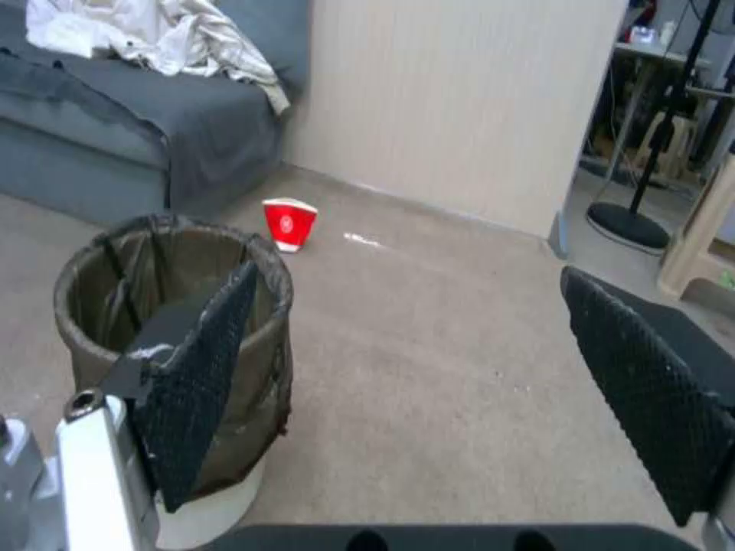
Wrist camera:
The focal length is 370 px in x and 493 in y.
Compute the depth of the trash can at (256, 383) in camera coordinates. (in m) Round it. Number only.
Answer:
0.4
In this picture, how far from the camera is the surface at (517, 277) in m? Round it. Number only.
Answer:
1.2
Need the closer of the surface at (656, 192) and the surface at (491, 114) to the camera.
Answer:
surface at (491, 114)
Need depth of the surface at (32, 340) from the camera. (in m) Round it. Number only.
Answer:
0.7
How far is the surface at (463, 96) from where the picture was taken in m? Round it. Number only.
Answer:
1.4
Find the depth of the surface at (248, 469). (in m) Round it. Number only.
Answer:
0.5
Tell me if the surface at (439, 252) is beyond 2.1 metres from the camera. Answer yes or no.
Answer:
no
